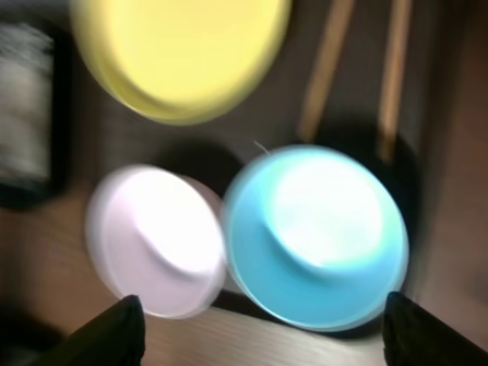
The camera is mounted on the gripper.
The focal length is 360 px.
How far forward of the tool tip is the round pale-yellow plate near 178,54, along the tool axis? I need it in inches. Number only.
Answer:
10
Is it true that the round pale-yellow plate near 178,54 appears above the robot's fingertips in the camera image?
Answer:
yes
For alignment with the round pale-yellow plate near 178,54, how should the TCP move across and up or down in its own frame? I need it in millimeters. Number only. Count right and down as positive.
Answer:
(-66, -56)
